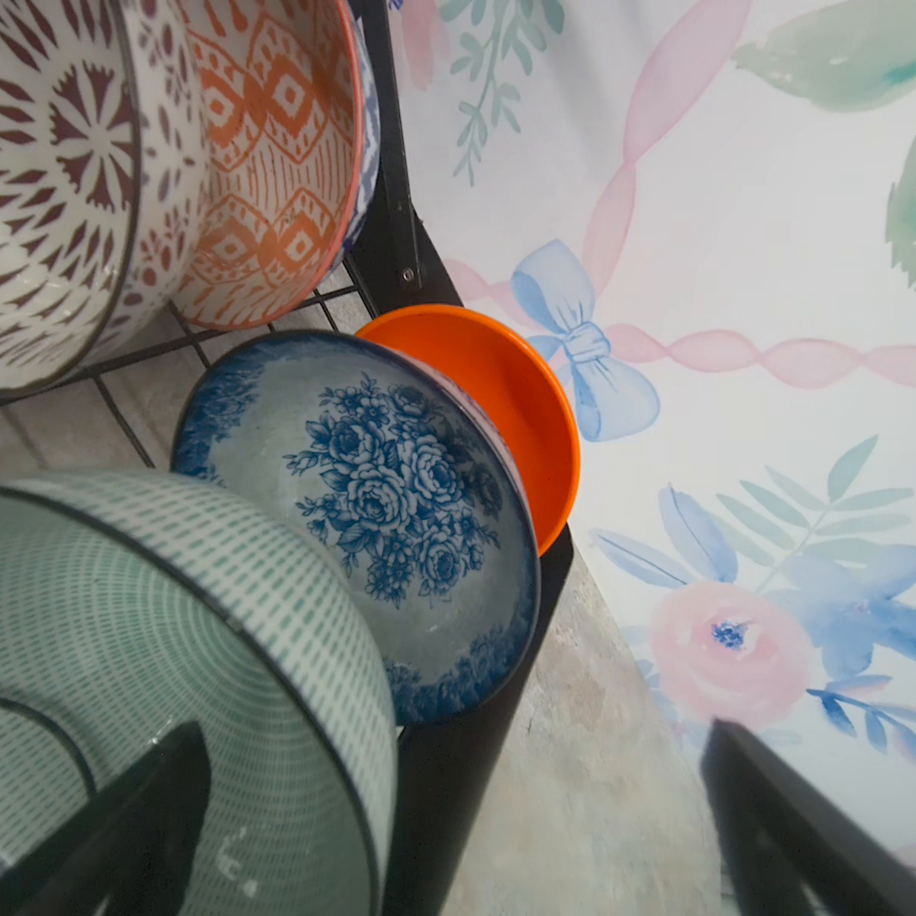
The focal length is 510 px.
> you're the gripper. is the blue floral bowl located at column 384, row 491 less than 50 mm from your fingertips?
No.
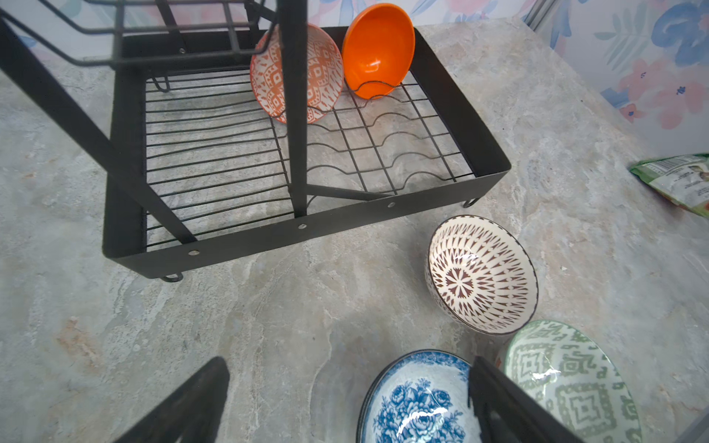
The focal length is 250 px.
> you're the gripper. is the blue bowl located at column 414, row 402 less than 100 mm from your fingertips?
No.
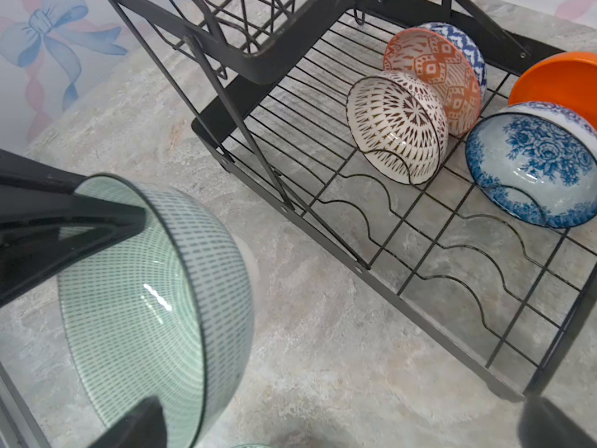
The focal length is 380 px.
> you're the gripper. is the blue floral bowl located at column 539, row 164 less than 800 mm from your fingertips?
Yes.
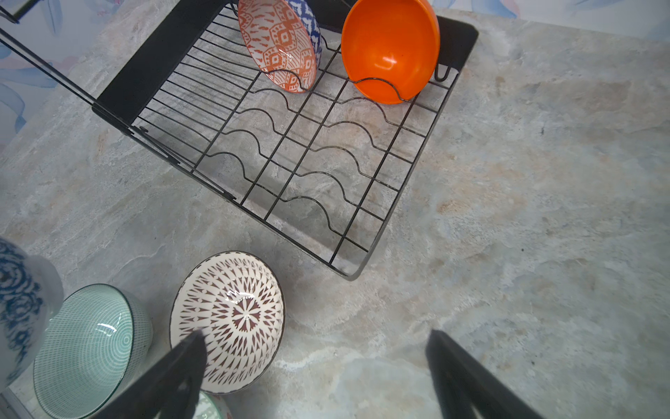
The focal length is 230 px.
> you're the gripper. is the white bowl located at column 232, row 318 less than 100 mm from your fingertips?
No.
